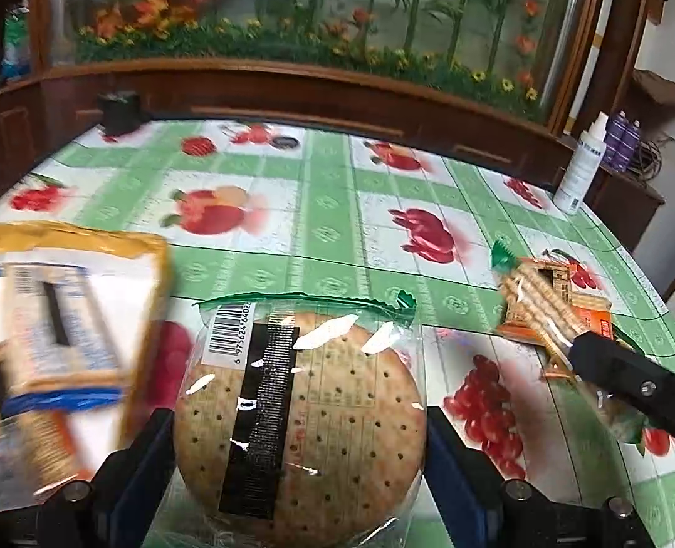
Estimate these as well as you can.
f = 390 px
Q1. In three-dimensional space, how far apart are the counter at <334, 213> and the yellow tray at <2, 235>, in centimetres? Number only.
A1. 29.0

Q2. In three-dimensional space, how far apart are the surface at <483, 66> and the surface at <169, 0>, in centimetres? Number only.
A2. 102.1

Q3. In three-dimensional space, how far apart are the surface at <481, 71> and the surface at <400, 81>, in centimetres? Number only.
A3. 30.8

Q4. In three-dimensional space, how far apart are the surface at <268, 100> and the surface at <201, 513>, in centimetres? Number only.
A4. 118.4

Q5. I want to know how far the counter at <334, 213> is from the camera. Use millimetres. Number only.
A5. 366

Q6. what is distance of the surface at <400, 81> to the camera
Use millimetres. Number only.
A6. 1108

